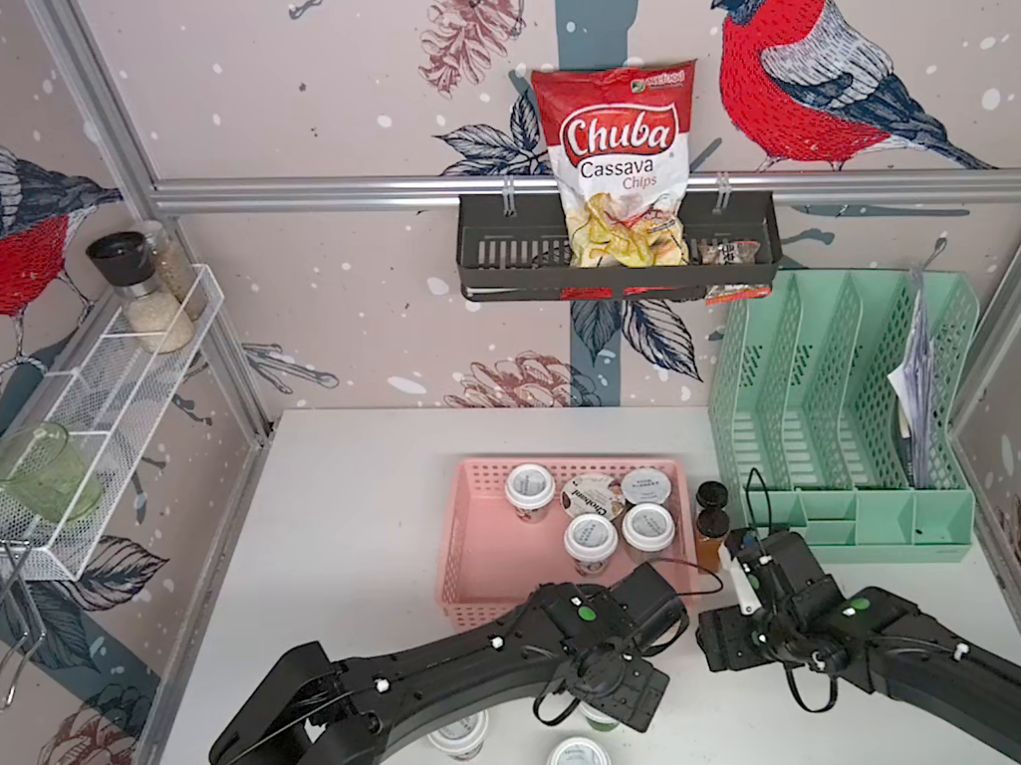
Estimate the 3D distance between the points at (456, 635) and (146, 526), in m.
0.650
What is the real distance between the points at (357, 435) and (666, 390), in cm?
53.6
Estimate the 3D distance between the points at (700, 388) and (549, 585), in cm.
70.9
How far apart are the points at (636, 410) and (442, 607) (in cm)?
50.9
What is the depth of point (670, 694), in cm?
92.4
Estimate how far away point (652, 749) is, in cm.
88.1
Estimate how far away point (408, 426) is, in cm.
123.4
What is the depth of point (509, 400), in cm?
125.9
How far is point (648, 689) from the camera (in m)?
0.766
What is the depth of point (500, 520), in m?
1.088
